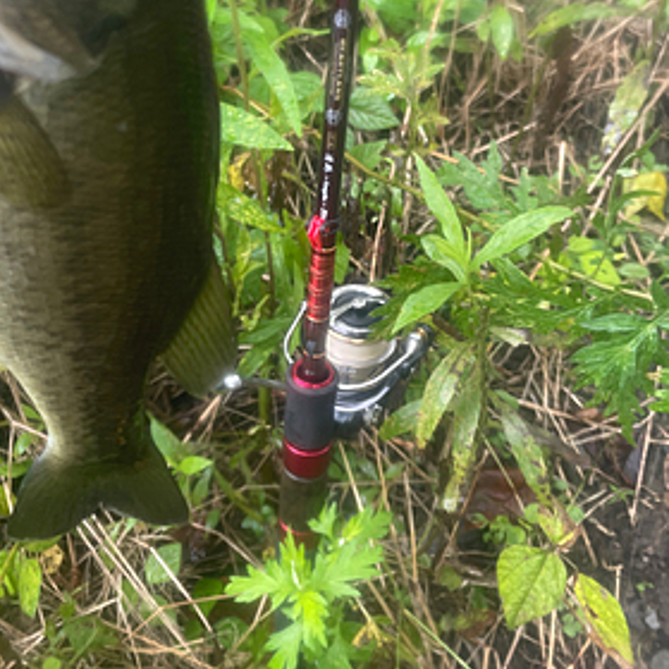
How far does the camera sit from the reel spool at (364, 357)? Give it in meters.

0.307 meters.

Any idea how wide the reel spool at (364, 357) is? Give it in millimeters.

48 millimeters.

